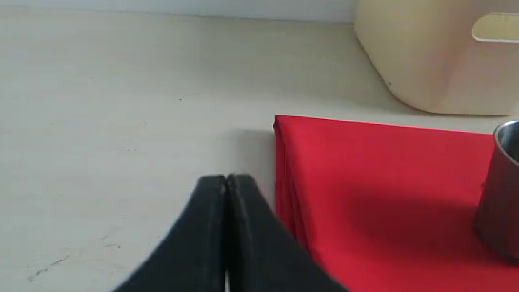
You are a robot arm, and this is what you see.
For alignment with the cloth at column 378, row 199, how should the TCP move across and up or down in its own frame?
To center the cloth at column 378, row 199 on the tool axis, the gripper moves 4.5 inches to the right and 5.2 inches down.
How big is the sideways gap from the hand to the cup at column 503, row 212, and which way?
Best guess: 7.1 inches to the right.
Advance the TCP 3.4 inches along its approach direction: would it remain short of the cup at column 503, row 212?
Yes.
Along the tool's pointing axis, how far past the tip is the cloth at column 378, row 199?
Approx. 7.8 inches.
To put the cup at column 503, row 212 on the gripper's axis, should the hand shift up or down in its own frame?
In the gripper frame, pointing straight at the cup at column 503, row 212 requires the gripper to move down.
